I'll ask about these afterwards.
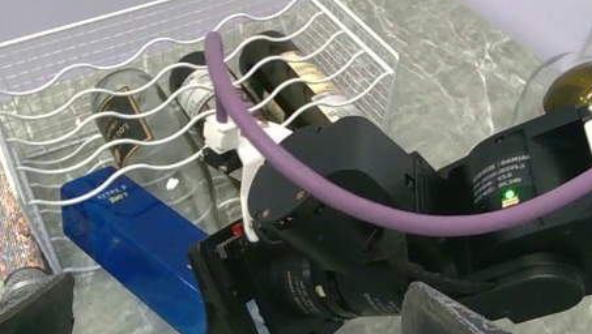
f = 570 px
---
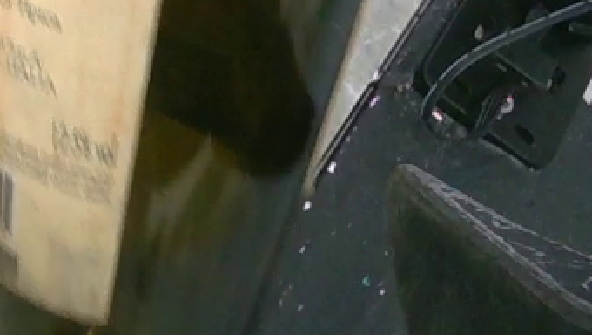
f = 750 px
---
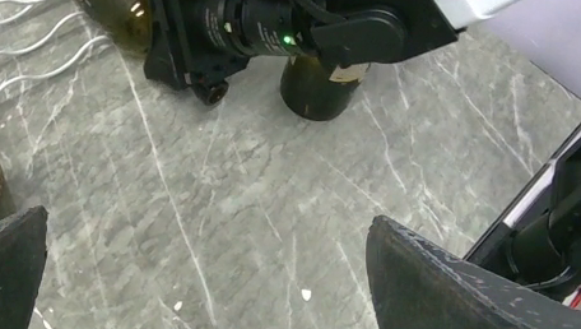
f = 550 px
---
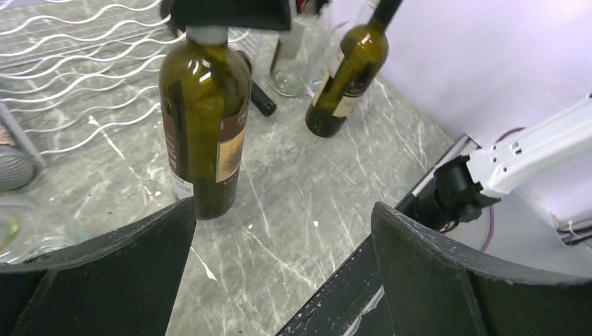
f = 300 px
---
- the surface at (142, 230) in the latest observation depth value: 9.8 centimetres
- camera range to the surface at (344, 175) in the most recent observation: 55.8 centimetres
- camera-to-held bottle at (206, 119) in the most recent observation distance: 23.3 centimetres
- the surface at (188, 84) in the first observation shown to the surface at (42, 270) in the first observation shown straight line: 25.7 centimetres
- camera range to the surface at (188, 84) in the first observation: 63.4 centimetres
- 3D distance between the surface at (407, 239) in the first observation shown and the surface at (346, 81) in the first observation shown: 41.3 centimetres
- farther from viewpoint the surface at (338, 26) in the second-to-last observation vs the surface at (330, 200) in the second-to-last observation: the surface at (330, 200) in the second-to-last observation
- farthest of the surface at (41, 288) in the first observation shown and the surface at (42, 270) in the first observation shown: the surface at (42, 270) in the first observation shown
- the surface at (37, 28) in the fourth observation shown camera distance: 52.1 centimetres
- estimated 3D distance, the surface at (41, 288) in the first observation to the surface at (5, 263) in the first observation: 44.2 centimetres
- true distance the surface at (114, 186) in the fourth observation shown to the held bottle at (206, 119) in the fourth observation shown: 27.6 centimetres
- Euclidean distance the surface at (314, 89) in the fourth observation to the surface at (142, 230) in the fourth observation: 57.6 centimetres
